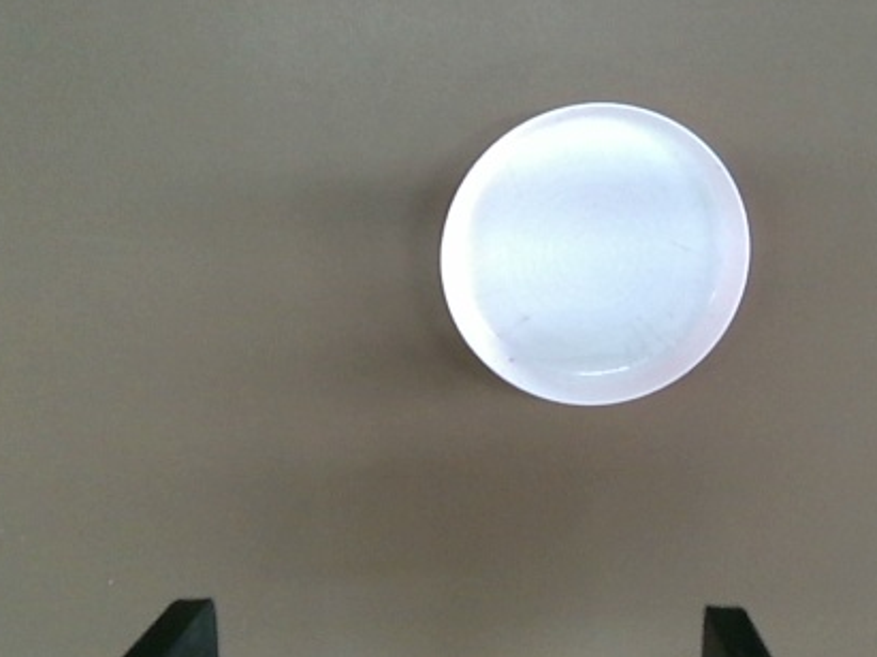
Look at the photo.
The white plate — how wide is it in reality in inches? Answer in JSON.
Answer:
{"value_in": 7.4}
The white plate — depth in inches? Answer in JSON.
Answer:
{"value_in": 20.1}
